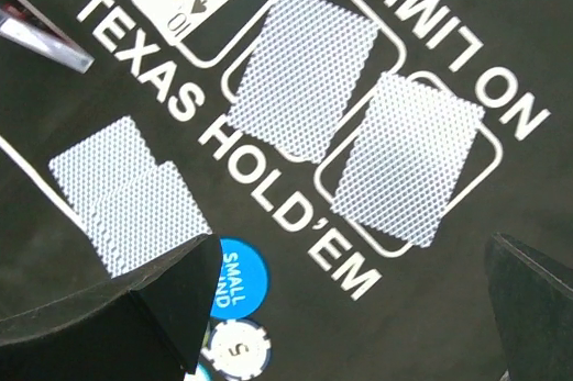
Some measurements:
Operator: How far ahead along the tool axis is the blue button located at column 242, row 280 from the TCP (metres)? A rough figure will do. Answer in JSON.
Robot: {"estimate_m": 0.06}
Operator: How far do I need to slide sideways to line up with the blue button located at column 242, row 280 (metres)? A rough figure will do. Answer in JSON. Positive means left.
Robot: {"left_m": 0.07}
